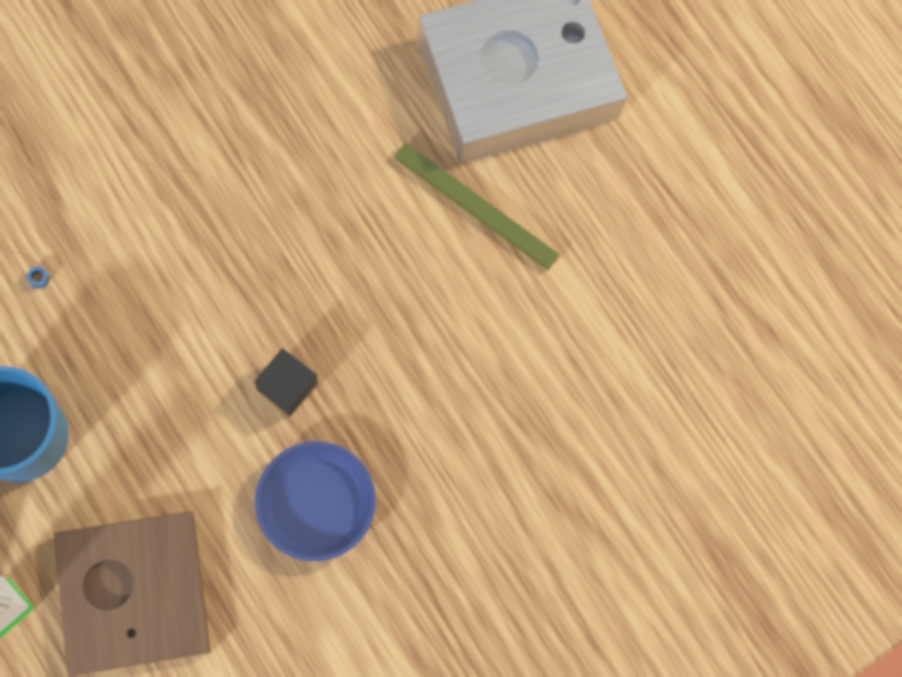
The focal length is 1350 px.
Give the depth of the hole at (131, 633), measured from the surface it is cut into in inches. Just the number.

0.2

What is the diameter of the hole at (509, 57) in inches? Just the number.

1.2

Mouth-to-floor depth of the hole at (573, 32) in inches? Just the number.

0.4

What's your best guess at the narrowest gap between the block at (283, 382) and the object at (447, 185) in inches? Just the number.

4.6

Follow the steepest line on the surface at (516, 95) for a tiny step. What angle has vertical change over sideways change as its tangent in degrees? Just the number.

0

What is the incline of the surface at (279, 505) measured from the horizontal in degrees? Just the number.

1

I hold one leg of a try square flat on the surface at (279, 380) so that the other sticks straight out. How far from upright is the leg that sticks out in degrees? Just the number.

0

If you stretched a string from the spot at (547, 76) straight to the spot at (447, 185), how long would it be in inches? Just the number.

2.9

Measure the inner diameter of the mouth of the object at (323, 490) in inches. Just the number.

2.0

